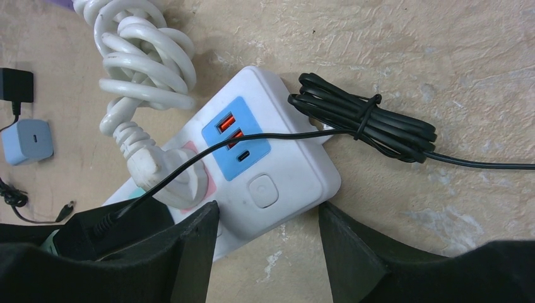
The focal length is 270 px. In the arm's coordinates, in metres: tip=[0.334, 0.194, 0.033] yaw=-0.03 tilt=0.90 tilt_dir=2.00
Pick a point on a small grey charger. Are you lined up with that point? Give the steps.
Small grey charger: pixel (28, 140)
Where the gripper would land if lowered straight down: (269, 203)
Error right in the image: about -0.281 m
Error up in the image: about 0.037 m
Image right, in the arm's axes = (cos(yaw), sin(yaw)) = (cos(-0.03), sin(-0.03)) = (1.000, -0.030)
Image up, in the arm's axes = (-sin(yaw), cos(yaw)) = (0.030, 1.000)
Move = error right * image right + error up * image up = -0.281 * (1.000, -0.030) + 0.037 * (0.030, 1.000) = (-0.280, 0.045) m
New position = tip + move = (0.334, 0.194) + (-0.280, 0.045) = (0.054, 0.239) m
Distance to move = sqrt((-0.280)^2 + 0.045^2) = 0.284 m
Lined up (within 0.02 m)? 0.284 >= 0.02, so no
